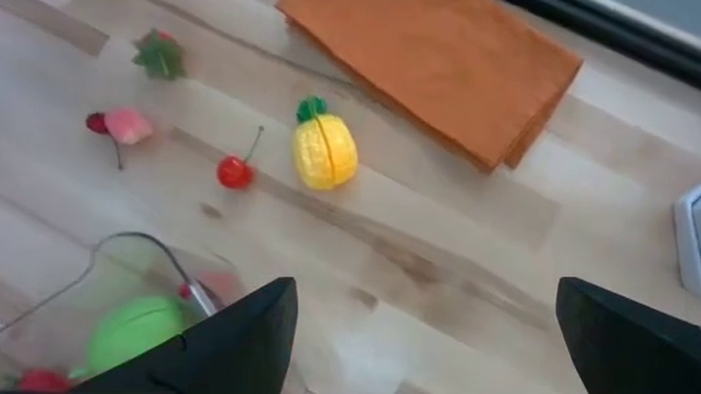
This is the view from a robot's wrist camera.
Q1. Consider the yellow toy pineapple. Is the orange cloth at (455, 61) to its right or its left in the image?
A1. right

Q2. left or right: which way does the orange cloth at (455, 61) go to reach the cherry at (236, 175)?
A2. left

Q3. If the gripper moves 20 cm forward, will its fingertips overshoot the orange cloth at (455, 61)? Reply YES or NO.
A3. NO

